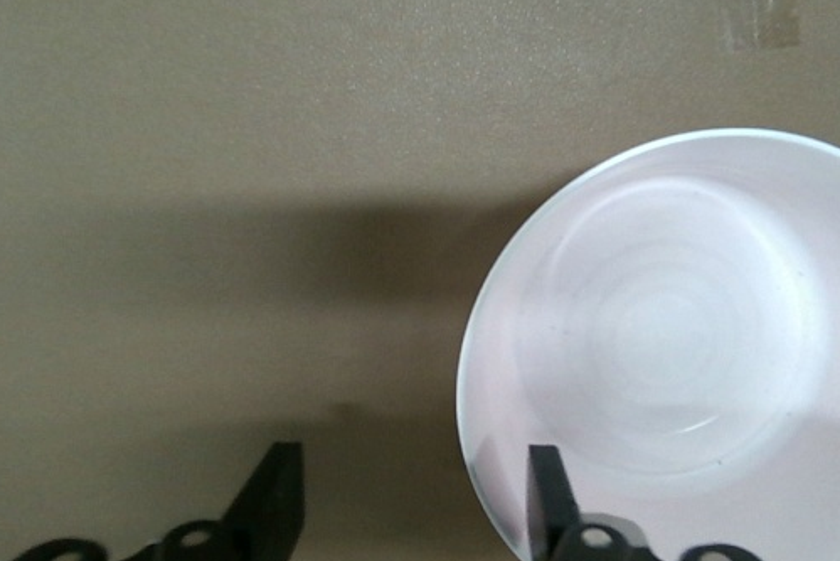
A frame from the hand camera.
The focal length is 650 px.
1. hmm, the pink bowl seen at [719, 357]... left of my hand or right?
right
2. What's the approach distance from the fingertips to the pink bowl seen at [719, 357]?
26 mm
